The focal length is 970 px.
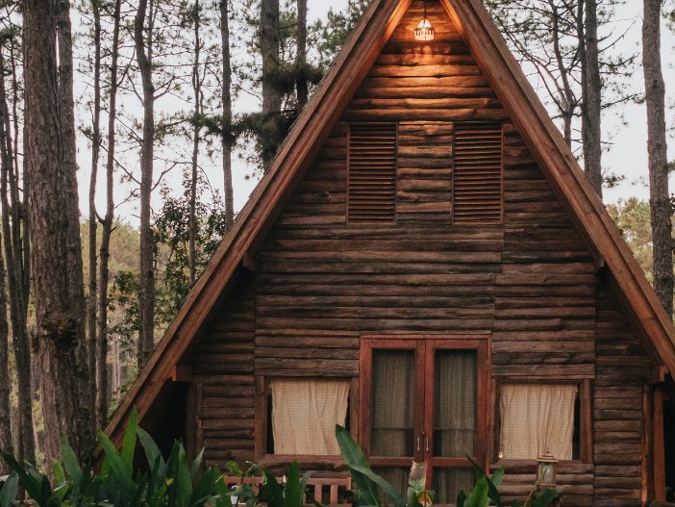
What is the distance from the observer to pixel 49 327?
9.44 m

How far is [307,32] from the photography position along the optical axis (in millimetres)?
24716

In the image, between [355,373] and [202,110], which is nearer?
[355,373]

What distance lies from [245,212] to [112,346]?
5318 centimetres

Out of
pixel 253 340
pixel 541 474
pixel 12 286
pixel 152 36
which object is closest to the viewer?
pixel 541 474

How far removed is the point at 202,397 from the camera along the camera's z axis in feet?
36.2

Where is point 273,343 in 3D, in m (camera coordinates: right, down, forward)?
(-0.73, 1.03, 11.02)

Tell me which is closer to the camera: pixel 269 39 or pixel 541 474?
pixel 541 474

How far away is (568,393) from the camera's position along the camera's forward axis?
11.0 m

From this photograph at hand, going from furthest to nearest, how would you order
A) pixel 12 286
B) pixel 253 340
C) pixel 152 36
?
1. pixel 152 36
2. pixel 12 286
3. pixel 253 340

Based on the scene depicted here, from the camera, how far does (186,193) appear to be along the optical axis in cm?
2764

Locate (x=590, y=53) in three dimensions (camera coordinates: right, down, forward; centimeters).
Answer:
(518, -412, 2035)

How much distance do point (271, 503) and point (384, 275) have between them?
12.3ft

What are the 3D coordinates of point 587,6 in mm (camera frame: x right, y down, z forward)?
(4981, -4965, 19841)

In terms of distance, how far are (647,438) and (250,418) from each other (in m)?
4.34

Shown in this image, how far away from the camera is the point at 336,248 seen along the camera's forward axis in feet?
36.4

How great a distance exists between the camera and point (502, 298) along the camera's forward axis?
11.0 m

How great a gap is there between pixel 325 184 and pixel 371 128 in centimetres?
84

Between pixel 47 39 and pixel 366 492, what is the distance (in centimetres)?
563

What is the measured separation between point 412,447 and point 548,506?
229 cm

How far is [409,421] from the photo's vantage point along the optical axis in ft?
35.9

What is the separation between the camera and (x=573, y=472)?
1082cm

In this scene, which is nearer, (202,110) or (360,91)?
(360,91)
